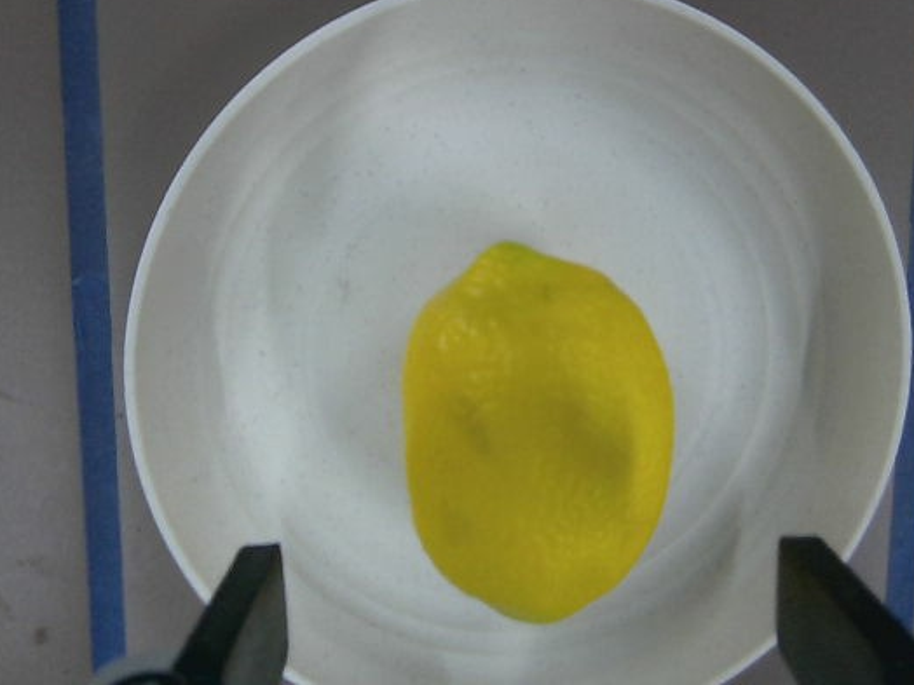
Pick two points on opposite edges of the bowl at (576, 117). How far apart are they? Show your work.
Real size ≈ 19.4 cm
Edge pixels: (128, 328), (907, 328)
Size in the image = 907 - 128 = 779 px
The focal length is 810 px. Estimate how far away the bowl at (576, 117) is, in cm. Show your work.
Depth = focal length * real size / size in the image = 810 * 19.4 / 779 = 20.2 cm
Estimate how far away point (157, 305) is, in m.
0.200
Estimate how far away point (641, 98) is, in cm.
21.4
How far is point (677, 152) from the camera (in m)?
0.218
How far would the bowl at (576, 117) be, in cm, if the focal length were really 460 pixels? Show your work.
Depth = focal length * real size / size in the image = 460 * 19.4 / 779 = 11.5 cm
